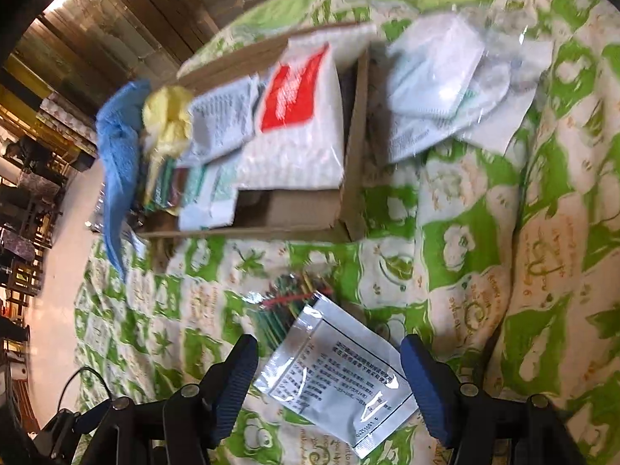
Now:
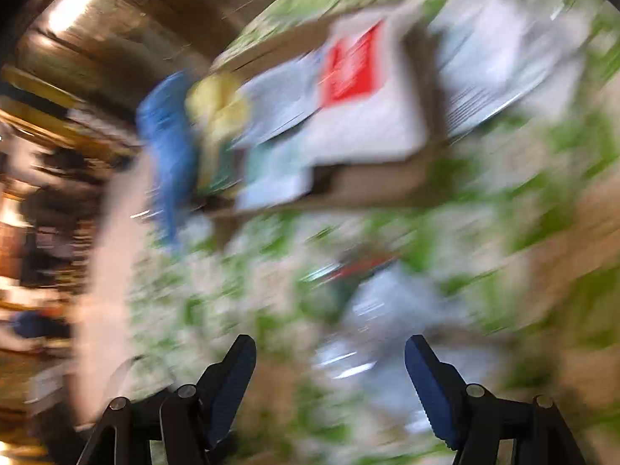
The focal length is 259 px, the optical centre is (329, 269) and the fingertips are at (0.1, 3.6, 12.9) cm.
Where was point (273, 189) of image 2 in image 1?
[205, 212]
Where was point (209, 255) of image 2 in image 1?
[148, 272]
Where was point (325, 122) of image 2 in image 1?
[260, 148]
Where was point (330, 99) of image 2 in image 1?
[268, 125]
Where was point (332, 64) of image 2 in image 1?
[276, 87]
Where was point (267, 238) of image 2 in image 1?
[201, 260]
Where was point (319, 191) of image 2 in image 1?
[250, 216]
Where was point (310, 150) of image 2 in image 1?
[245, 174]
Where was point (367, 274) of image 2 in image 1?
[297, 299]
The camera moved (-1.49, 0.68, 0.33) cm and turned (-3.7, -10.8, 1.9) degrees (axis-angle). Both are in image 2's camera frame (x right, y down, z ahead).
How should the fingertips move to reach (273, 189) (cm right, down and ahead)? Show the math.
In image 1: (205, 212)
Lens distortion: too large to triangulate
Depth ≈ 16.5 cm
Right of the camera ≈ -3.8 cm
Down from the camera ≈ -5.4 cm
Offset = (right, down, depth) - fingertips = (-3.8, -5.4, 16.5) - (0.1, 3.6, 12.9) = (-3.9, -9.0, 3.6) cm
Between the fingers? no
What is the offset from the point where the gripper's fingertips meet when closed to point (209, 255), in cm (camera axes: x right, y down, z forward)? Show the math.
In image 1: (148, 272)
Lens distortion: too large to triangulate
Depth ≈ 22.2 cm
Right of the camera ≈ -11.1 cm
Down from the camera ≈ -1.3 cm
Offset = (right, down, depth) - fingertips = (-11.1, -1.3, 22.2) - (0.1, 3.6, 12.9) = (-11.2, -4.9, 9.3) cm
Between the fingers? no
